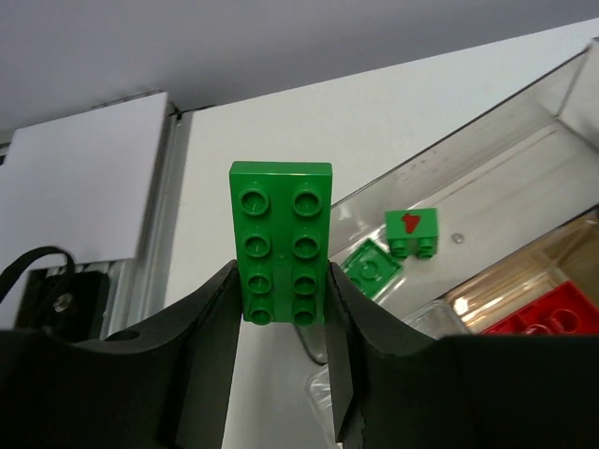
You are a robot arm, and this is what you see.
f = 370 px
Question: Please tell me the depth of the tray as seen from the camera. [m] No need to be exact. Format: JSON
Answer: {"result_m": 0.25}

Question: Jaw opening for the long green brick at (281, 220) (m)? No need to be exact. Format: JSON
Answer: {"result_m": 0.03}

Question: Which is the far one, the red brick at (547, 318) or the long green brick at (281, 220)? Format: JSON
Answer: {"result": "red brick"}

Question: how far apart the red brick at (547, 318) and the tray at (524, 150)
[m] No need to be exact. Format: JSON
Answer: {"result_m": 0.12}

